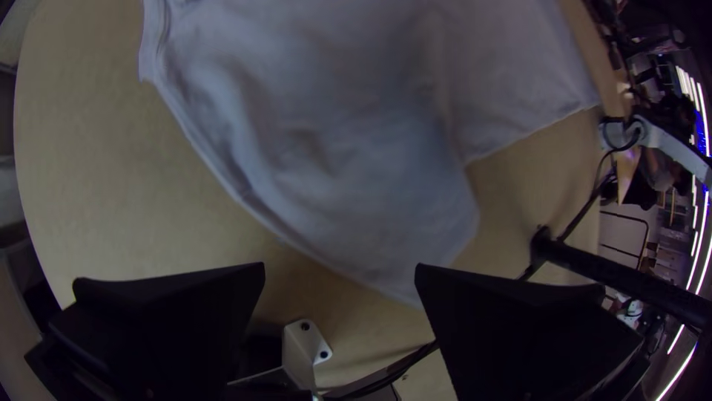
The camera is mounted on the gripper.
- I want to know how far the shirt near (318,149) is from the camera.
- about 18.9 centimeters
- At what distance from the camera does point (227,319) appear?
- about 7.3 centimeters
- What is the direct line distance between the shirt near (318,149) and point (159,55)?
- about 16.7 centimeters
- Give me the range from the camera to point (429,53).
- about 19.8 centimeters
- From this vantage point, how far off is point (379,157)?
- about 19.9 centimeters
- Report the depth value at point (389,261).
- about 21.4 centimeters
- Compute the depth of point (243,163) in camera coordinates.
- about 17.8 centimeters
